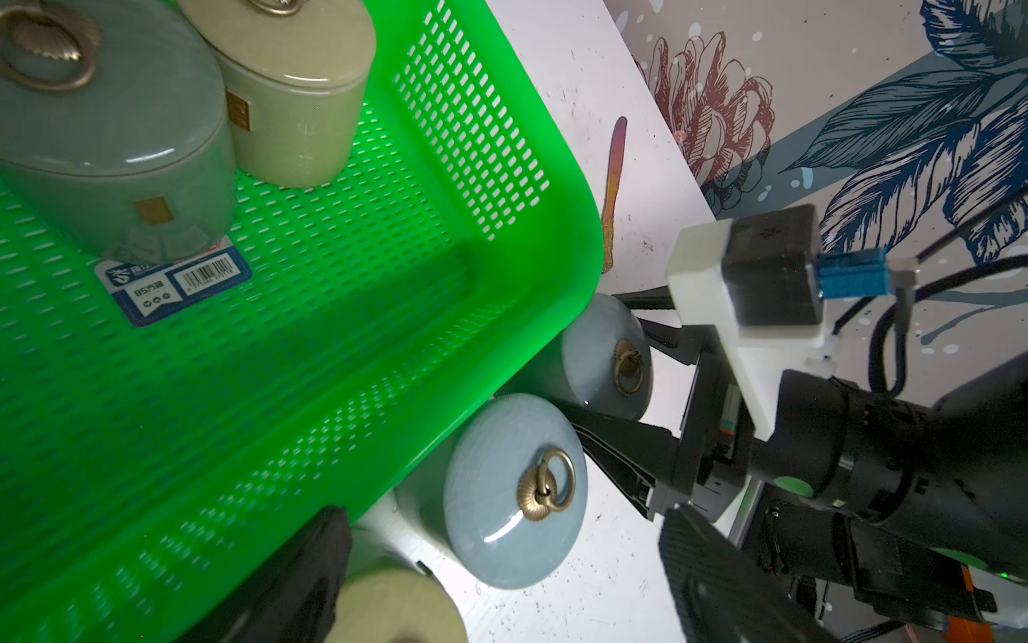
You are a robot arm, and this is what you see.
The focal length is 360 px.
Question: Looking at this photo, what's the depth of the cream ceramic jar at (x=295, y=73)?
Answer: Approximately 6.0 in.

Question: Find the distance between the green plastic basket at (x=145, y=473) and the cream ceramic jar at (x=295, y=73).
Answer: Approximately 7.1 in.

